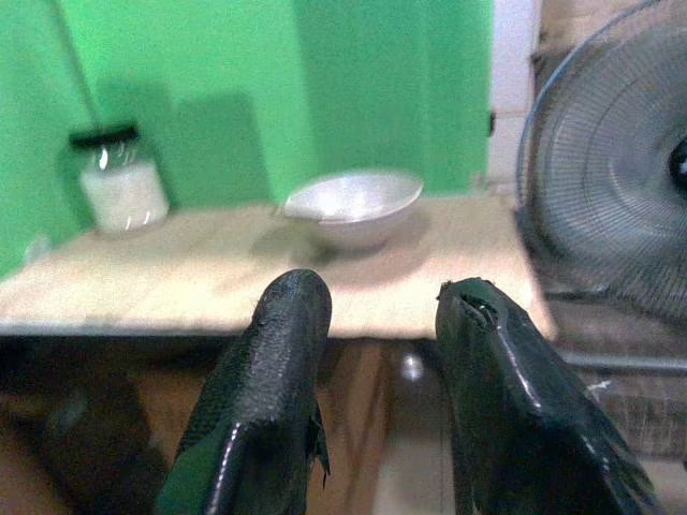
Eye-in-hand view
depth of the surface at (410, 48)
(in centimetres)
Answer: 53.9
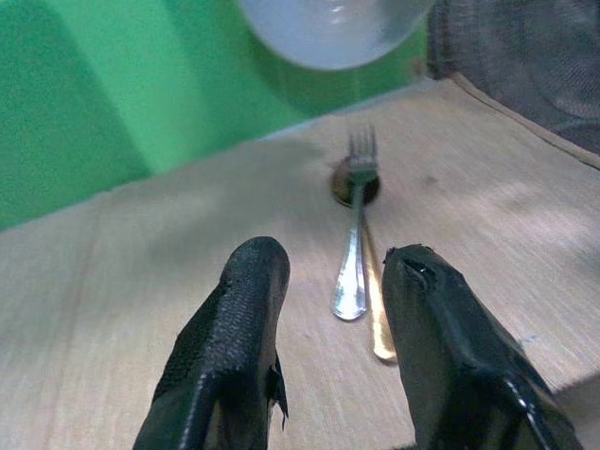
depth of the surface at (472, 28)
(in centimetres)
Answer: 44.6
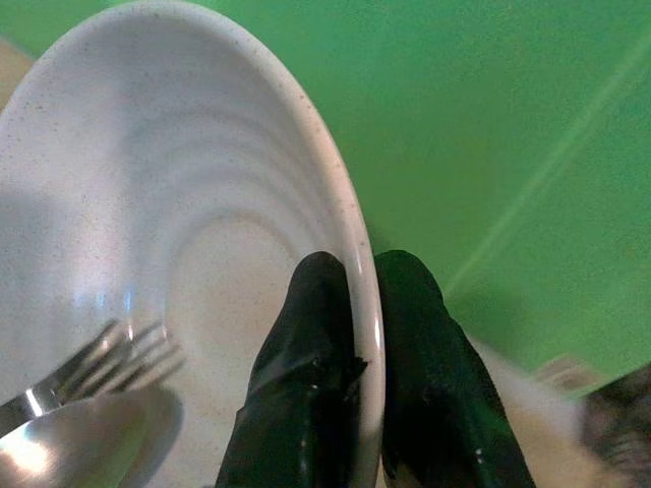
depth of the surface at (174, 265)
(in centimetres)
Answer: 14.4
